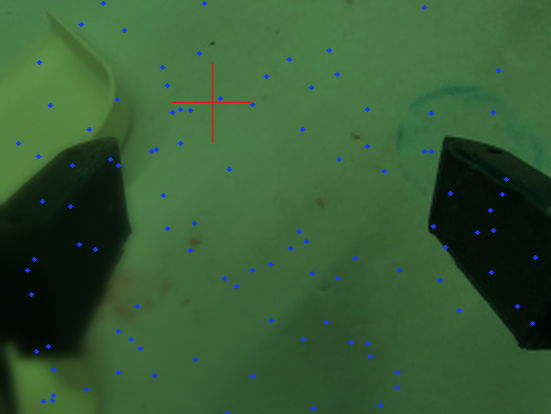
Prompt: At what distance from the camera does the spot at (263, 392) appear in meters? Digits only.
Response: 0.131

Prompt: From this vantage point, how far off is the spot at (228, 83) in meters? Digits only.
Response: 0.187

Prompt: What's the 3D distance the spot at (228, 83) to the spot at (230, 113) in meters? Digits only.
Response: 0.017

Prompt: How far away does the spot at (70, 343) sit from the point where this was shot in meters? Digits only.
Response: 0.078

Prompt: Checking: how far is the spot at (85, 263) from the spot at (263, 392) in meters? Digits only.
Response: 0.071

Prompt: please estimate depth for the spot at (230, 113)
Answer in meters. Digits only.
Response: 0.180

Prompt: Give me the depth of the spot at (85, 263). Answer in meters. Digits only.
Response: 0.085

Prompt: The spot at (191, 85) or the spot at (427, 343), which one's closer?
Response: spot at (427, 343)

